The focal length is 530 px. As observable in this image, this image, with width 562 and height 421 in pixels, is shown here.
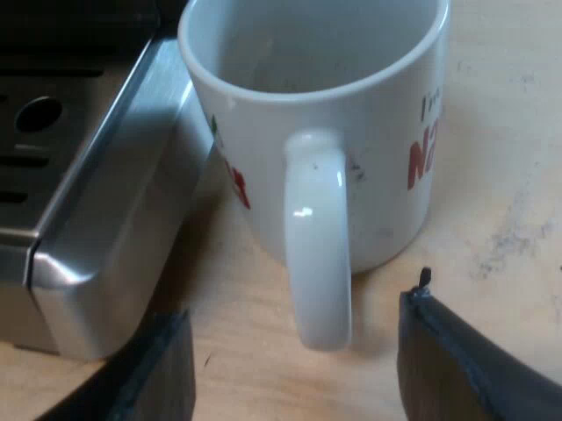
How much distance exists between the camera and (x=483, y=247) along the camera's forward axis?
21.2 cm

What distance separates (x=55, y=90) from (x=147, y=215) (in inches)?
2.76

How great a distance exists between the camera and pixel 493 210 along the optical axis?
0.724 ft

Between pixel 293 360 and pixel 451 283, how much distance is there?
0.218 ft

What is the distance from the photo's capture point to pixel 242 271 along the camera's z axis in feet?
0.724

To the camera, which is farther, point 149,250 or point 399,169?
point 149,250

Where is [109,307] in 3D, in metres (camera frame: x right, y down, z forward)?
(-0.060, 0.029, 0.181)

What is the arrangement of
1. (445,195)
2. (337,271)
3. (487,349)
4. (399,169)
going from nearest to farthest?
(487,349), (337,271), (399,169), (445,195)

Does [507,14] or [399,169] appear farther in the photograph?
[507,14]

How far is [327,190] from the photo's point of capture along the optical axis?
0.458 ft

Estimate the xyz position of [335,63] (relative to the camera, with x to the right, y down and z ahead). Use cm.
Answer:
(1.8, -6.3, 21.5)

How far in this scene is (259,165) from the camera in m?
0.165

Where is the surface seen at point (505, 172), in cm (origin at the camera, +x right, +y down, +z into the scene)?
(9.2, -2.1, 23.1)

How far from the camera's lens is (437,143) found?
0.245m

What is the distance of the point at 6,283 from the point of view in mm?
172

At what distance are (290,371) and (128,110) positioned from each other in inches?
4.59

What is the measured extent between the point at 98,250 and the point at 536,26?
0.243 metres

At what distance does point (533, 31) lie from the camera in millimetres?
279

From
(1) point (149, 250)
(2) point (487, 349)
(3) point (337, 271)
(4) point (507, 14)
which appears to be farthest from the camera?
(4) point (507, 14)

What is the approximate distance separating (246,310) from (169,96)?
90 millimetres

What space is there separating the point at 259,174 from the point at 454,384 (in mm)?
98

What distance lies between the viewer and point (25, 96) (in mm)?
217

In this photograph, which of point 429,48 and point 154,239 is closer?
point 429,48
